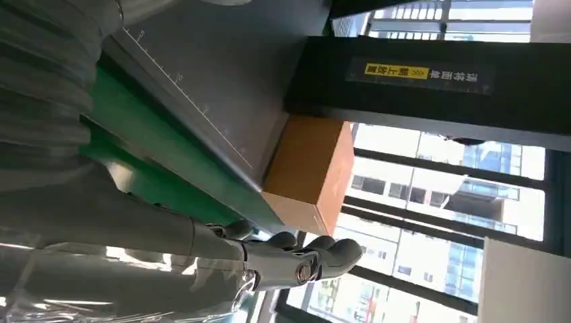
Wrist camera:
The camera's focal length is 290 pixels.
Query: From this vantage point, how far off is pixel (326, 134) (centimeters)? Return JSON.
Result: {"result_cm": 54}
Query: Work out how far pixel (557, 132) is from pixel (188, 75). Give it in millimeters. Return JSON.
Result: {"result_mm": 456}
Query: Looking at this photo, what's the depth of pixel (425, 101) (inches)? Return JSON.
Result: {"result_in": 17}
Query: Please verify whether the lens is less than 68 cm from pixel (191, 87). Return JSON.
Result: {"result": true}
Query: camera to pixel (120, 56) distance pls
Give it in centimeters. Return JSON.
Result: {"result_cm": 21}
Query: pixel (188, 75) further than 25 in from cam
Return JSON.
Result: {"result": false}
